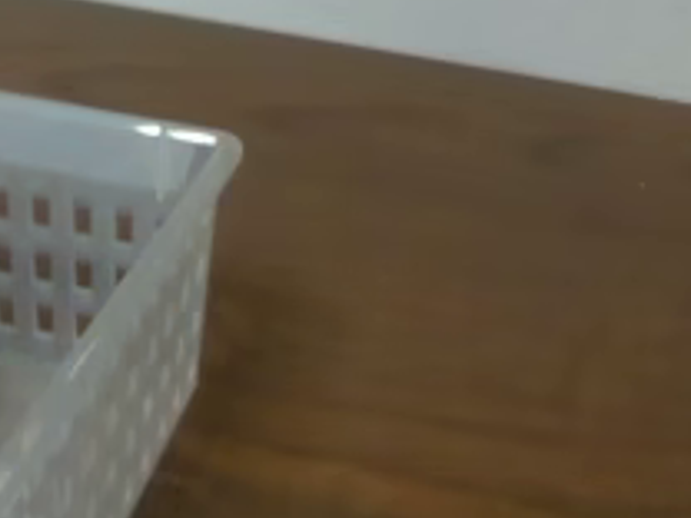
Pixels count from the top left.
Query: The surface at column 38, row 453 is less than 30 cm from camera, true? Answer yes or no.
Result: yes
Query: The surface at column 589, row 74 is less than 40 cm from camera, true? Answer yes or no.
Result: no
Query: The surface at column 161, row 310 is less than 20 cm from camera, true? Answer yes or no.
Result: no
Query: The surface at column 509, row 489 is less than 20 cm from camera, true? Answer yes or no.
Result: no
